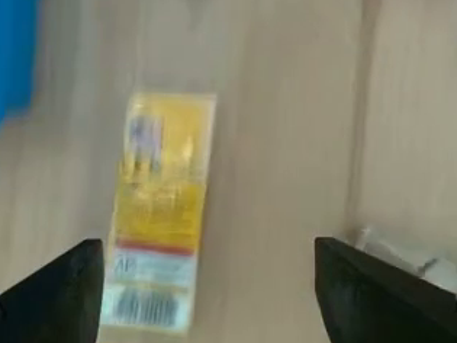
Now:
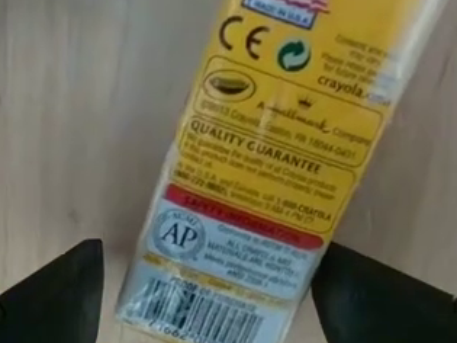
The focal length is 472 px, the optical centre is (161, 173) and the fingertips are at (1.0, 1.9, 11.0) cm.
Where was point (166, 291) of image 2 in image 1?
[123, 297]
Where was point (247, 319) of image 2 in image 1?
[168, 303]
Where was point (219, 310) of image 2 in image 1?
[153, 302]
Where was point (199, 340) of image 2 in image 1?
[147, 323]
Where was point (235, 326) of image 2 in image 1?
[164, 309]
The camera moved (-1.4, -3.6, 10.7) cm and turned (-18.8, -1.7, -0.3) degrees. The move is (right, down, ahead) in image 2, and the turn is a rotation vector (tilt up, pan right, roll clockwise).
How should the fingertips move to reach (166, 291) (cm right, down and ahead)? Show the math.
Match in image 1: (123, 297)
Lens distortion: small
Corrected for the turn = (123, 297) rotated by (18.8, 1.7, 0.3) degrees = (138, 139)
Shift in y = 139 − 291 = -152 px
Pixels from centre = 139 − 173 = -34 px
Depth = (focal length × move down − pixels from centre × move ahead) ÷ shift = (472 × (-3.6) − (-34) × 10.7) ÷ (-152) = (-1699.2 − (-363.8)) ÷ (-152) = -1335.4 ÷ (-152) = 8.8 cm
Right of the camera = (x − centre x) × depth ÷ focal length = (166 − 161) × 8.8 ÷ 472 = 0.1 cm
Down from the camera = (y − centre y) × depth ÷ focal length = (291 − 173) × 8.8 ÷ 472 = 2.2 cm
From the fingertips = (right, down, depth) − fingertips = (0.1, 2.2, 8.8) − (1.0, 1.9, 11.0) = (-0.9, 0.3, -2.2) cm
If I closed now, would that point be between the fingertips? yes
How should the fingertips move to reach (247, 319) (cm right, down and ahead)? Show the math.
Match in image 1: (168, 303)
Lens distortion: small
Corrected for the turn = (168, 303) rotated by (18.8, 1.7, 0.3) degrees = (181, 145)
Shift in y = 145 − 319 = -174 px
Pixels from centre = 145 − 173 = -28 px
Depth = (focal length × move down − pixels from centre × move ahead) ÷ shift = (472 × (-3.6) − (-28) × 10.7) ÷ (-174) = (-1699.2 − (-299.6)) ÷ (-174) = -1399.6 ÷ (-174) = 8.0 cm
Right of the camera = (x − centre x) × depth ÷ focal length = (247 − 161) × 8.0 ÷ 472 = 1.5 cm
Down from the camera = (y − centre y) × depth ÷ focal length = (319 − 173) × 8.0 ÷ 472 = 2.5 cm
From the fingertips = (right, down, depth) − fingertips = (1.5, 2.5, 8.0) − (1.0, 1.9, 11.0) = (0.5, 0.6, -3.0) cm
If I closed now, would that point be between the fingertips? maybe
